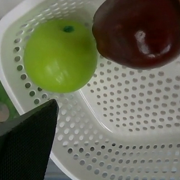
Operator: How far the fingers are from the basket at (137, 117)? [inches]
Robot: ~6.2 inches.
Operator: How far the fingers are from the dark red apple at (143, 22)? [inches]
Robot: ~2.7 inches.
